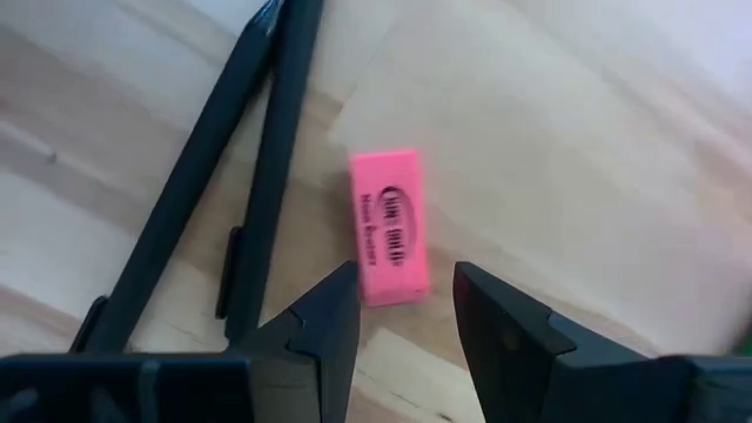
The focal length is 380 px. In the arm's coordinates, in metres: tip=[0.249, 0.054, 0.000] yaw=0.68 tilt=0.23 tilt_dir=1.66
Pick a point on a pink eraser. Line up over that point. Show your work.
Pink eraser: at (388, 226)
Where the gripper would land: (405, 268)
Gap right in the picture ≈ -0.006 m
Gap up in the picture ≈ 0.014 m
Picture right, in the arm's axes = (cos(yaw), sin(yaw)) = (cos(0.68), sin(0.68)) = (0.778, 0.629)
Picture up, in the arm's axes = (-sin(yaw), cos(yaw)) = (-0.629, 0.778)
Move = gap right · picture right + gap up · picture up = -0.006 · (0.778, 0.629) + 0.014 · (-0.629, 0.778) = (-0.013, 0.007) m
Target = tip + move = (0.249, 0.054) + (-0.013, 0.007) = (0.236, 0.061) m
Length of the move = √((-0.013)² + 0.007²) = 0.015 m
Already lined up (within 0.02 m)? 0.015 < 0.02, so yes
